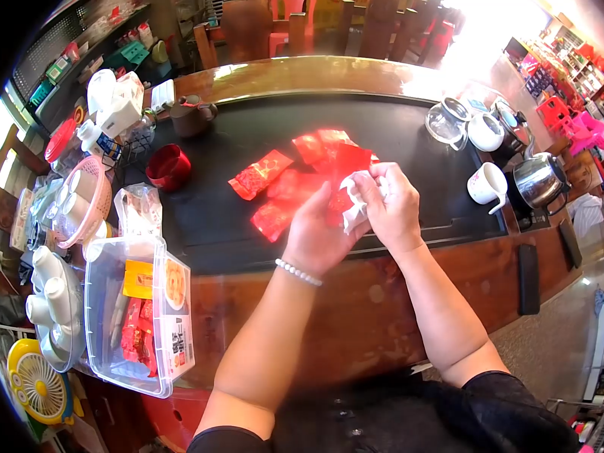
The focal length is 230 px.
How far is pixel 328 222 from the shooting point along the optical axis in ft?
0.981

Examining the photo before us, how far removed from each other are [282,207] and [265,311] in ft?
0.570

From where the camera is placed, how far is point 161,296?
0.224 metres

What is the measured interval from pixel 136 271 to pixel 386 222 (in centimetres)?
37.7

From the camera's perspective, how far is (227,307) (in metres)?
0.329

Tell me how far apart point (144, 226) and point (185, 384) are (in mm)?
265

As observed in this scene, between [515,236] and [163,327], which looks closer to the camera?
[163,327]

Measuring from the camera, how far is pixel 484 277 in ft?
1.077

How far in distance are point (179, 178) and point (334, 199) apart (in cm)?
29.9

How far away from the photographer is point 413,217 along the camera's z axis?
0.279m

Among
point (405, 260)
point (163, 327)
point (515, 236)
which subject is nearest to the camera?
point (163, 327)

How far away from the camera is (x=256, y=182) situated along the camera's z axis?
390mm

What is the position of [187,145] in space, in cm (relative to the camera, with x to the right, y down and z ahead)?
(-25.9, -18.2, 45.6)

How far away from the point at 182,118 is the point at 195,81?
164.7cm

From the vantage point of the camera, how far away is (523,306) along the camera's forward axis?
0.304m

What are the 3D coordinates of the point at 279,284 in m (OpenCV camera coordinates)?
(-0.028, 0.071, 0.281)

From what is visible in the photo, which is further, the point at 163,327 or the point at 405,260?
the point at 405,260

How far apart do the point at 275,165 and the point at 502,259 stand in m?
0.486

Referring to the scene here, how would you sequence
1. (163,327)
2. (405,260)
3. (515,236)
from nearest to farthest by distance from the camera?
1. (163,327)
2. (405,260)
3. (515,236)

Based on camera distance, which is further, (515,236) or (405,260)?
(515,236)

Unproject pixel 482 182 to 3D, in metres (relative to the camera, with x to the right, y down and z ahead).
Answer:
(0.355, -0.095, 0.357)

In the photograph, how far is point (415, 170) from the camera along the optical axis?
16.81 inches

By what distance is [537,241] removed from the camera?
0.355m
